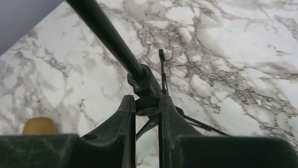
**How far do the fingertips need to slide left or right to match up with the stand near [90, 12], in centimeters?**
left 2.2 cm

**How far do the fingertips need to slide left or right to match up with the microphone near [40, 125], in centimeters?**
left 17.0 cm

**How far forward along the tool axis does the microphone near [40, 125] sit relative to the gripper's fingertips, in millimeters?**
47 mm

